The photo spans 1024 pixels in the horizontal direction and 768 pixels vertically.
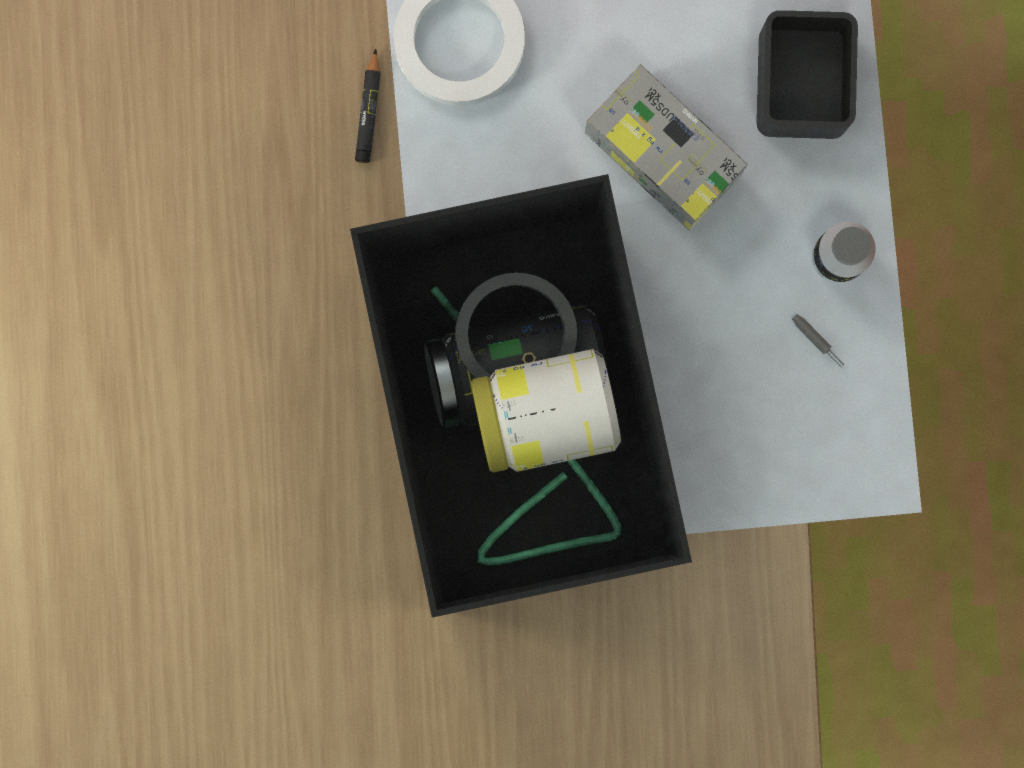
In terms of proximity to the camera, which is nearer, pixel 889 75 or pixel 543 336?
pixel 543 336

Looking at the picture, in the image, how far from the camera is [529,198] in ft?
6.922

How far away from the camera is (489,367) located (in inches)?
86.09

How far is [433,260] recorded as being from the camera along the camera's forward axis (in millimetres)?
2316

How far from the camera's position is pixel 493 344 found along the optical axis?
2.193m

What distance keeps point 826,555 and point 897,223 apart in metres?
0.374

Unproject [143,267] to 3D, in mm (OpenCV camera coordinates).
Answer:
(-308, -97, 2319)

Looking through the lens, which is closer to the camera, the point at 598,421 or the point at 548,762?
the point at 598,421

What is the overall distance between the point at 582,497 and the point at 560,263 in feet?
0.643

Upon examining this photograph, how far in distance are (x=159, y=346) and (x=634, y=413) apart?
40.0 cm

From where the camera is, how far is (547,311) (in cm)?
222.7

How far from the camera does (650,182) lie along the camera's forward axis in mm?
2260

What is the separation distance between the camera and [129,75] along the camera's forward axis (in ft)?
7.638

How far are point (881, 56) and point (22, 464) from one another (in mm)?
1195

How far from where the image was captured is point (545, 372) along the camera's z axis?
2.101 meters

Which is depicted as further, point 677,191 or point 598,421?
point 677,191

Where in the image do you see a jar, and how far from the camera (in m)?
(546, 412), 2.087 m

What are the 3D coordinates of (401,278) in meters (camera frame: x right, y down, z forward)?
(-0.092, -0.088, 2.315)
